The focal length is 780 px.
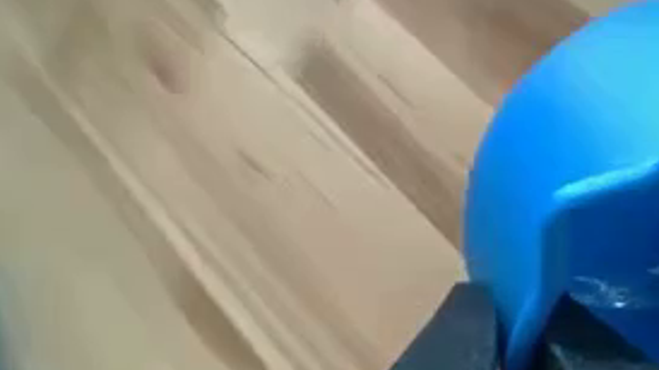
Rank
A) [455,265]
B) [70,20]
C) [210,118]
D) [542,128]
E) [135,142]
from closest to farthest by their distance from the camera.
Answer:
[542,128]
[455,265]
[210,118]
[135,142]
[70,20]

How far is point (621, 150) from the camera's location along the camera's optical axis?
0.082 metres

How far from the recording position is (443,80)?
274mm

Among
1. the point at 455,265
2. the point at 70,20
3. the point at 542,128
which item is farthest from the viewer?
the point at 70,20

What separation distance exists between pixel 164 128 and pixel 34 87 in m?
0.086

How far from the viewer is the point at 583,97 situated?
3.84 inches

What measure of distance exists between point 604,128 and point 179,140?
268mm

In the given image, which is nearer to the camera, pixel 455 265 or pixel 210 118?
pixel 455 265

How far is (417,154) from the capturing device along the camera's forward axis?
0.277 meters

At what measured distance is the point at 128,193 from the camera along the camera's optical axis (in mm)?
352

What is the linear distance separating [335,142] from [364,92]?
0.022 meters

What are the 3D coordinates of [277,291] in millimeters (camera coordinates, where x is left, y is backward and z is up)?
(19, -306, -41)

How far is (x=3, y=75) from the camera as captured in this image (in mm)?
401

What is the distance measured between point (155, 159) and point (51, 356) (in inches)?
4.16

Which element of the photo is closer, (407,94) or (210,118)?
(407,94)

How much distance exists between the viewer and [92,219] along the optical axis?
0.362 metres

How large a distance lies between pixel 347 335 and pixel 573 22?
0.451 ft

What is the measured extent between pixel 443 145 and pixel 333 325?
0.079 metres

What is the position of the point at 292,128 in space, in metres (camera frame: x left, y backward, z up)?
(0.013, -0.308, 0.022)

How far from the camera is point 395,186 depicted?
28.1 centimetres

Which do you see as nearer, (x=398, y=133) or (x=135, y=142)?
(x=398, y=133)

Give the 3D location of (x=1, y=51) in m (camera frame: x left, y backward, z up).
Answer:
(0.159, -0.404, 0.066)

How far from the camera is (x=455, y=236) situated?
0.268 meters
